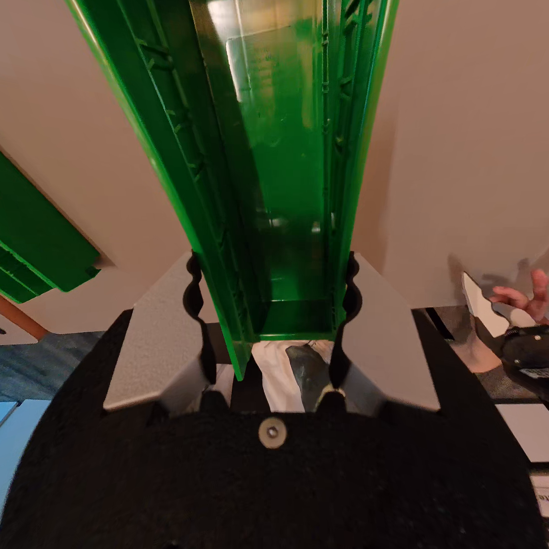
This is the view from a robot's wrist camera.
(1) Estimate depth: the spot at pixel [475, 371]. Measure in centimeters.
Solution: 39.9 cm
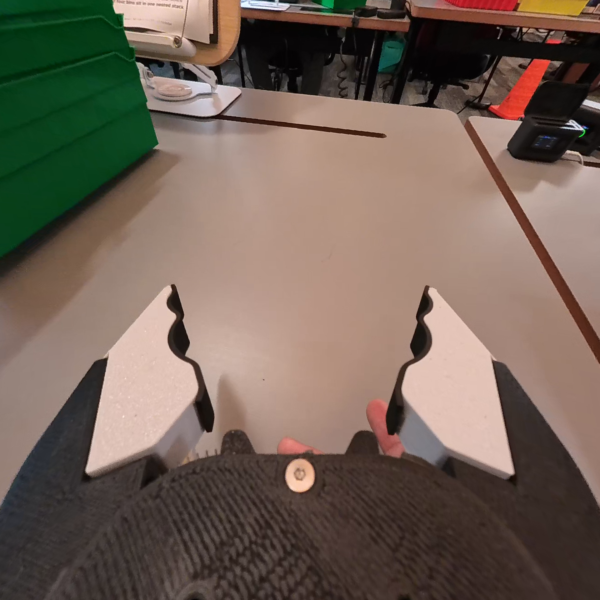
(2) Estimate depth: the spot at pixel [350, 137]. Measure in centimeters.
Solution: 43.4 cm
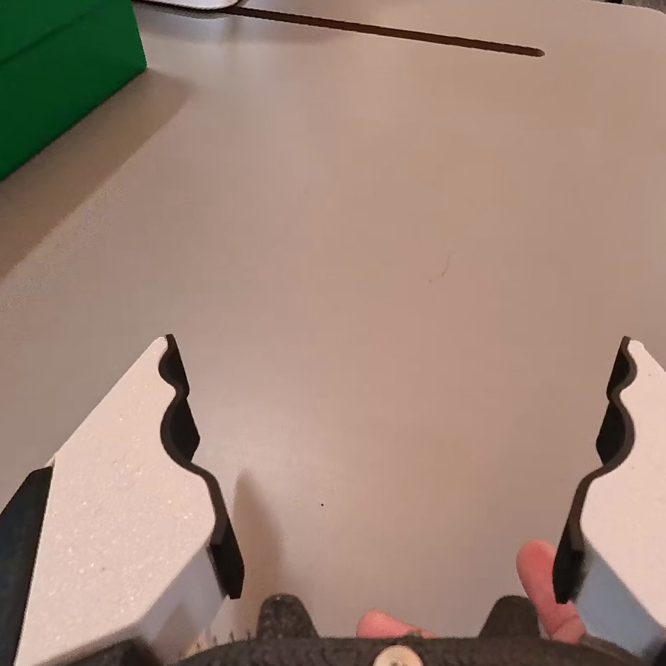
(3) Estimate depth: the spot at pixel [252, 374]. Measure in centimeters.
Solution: 21.4 cm
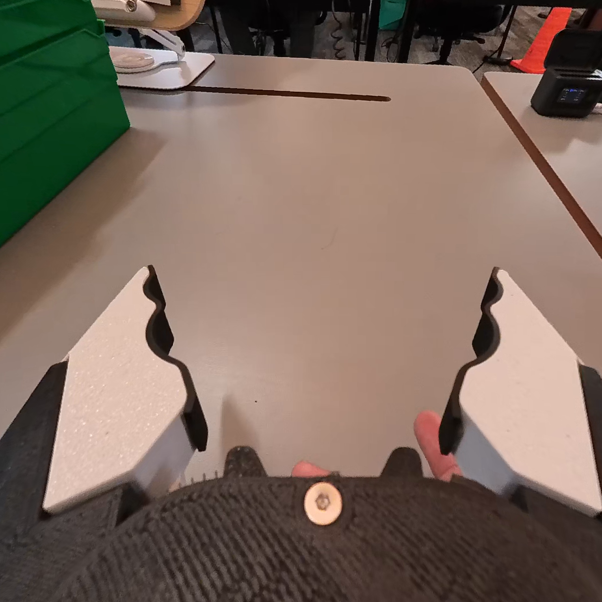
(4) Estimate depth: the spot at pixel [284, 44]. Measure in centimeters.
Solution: 202.3 cm
